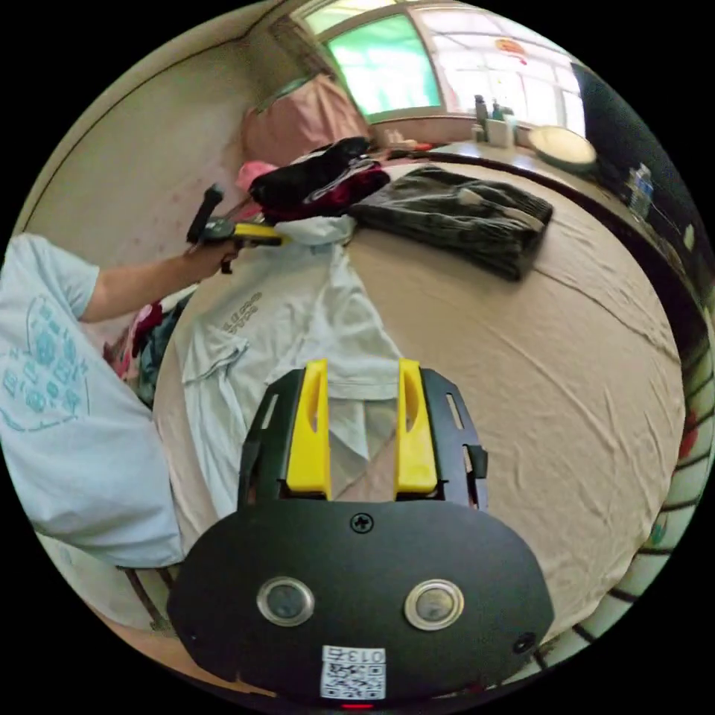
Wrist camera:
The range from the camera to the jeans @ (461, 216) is 24.9 centimeters.
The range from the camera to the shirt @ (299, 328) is 31.0 centimeters.
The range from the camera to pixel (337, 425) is 22.6 centimeters.
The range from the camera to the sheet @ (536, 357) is 19.1 centimeters.
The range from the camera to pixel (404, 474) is 6.2 centimeters.
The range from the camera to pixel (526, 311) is 21.7 centimeters.
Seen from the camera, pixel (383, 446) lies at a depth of 20.4 centimeters.
